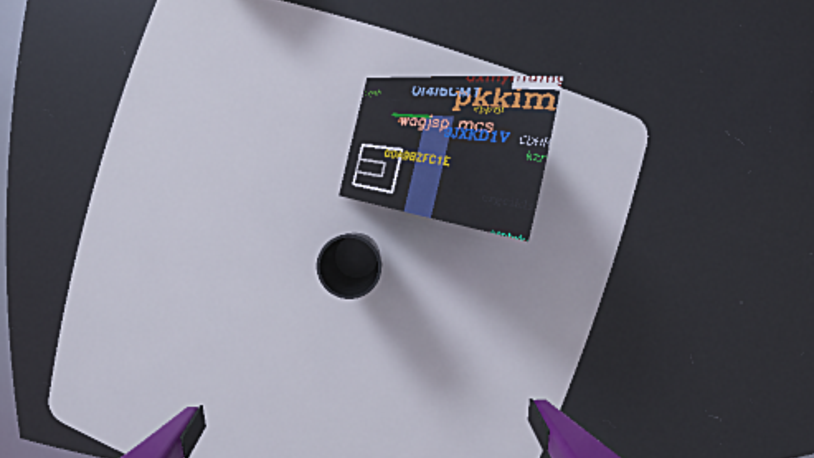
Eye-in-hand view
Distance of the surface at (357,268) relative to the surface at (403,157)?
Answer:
7.5 cm
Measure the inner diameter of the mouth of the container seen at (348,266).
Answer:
2.9 cm
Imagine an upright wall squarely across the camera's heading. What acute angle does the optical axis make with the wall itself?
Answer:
3°
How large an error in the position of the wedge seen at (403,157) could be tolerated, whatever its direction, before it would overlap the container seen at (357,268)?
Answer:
1.7 cm
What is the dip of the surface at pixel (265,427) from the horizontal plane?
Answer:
0°
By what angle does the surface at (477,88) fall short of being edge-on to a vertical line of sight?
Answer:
43°
